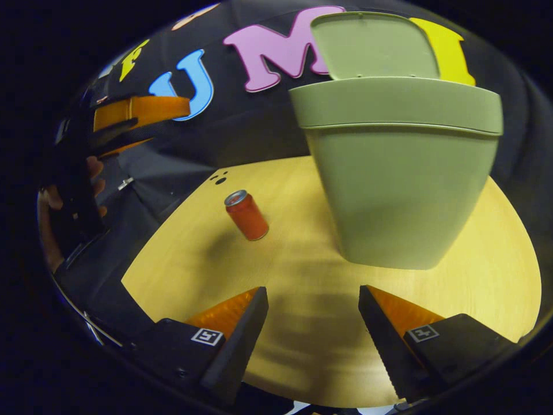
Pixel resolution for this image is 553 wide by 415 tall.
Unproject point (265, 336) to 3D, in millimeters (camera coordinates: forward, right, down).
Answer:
(225, -29, 227)

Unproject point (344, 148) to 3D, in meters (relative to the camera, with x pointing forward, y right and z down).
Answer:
(0.136, 0.053, -0.055)

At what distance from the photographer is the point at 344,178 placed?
0.16 meters

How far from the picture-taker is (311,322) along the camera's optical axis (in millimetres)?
221

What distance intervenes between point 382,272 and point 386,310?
18.3cm

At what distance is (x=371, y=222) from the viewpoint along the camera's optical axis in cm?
18.7

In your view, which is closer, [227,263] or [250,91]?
[227,263]

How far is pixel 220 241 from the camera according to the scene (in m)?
0.46

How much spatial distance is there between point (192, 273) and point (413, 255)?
463 mm

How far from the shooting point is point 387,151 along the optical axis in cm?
11.7

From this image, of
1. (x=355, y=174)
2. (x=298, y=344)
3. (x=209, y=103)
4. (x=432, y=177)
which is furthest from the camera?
(x=209, y=103)

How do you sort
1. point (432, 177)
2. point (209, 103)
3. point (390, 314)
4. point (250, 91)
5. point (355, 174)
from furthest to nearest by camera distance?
1. point (209, 103)
2. point (250, 91)
3. point (355, 174)
4. point (432, 177)
5. point (390, 314)

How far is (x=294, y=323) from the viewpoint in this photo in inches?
9.05

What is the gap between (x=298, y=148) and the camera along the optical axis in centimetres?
63.7

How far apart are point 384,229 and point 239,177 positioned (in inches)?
25.18

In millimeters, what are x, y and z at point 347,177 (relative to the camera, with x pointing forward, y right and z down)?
(159, 64, -31)

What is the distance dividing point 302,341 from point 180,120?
33.26 inches

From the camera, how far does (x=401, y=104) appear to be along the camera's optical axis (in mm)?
82

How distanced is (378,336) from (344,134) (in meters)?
0.16

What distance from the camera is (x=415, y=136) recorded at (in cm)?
9.4

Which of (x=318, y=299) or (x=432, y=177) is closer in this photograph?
(x=432, y=177)

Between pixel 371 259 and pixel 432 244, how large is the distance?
101mm

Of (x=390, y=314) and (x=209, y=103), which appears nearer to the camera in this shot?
(x=390, y=314)
